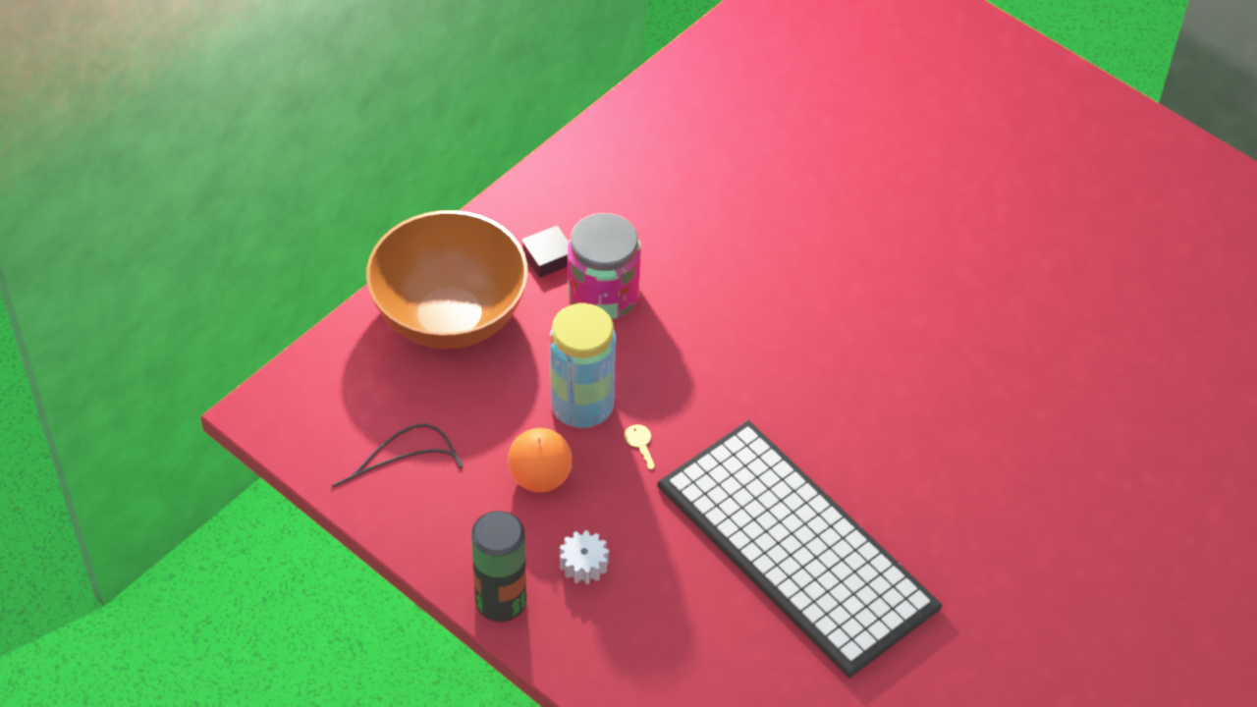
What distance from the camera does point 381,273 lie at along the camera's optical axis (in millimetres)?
2610

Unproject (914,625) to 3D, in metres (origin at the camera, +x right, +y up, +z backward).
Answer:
(0.292, -0.277, -2.385)

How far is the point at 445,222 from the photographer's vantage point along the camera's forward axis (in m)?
2.636

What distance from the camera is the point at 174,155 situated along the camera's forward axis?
2803 millimetres

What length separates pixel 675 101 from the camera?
2841 millimetres

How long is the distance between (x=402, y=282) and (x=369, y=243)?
0.644 metres

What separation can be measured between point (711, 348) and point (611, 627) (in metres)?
0.379

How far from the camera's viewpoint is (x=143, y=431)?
3.089 meters

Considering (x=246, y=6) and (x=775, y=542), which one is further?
(x=246, y=6)

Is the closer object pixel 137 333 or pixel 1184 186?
pixel 1184 186

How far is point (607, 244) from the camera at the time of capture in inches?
101.18

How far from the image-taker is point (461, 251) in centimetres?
265.3

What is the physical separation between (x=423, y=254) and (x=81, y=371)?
0.533 m

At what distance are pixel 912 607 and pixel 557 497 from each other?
0.394 meters

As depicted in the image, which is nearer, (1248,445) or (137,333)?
(1248,445)

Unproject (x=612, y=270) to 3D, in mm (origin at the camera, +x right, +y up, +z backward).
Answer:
(-18, 91, -2564)

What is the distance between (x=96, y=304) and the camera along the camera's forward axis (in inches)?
112.20

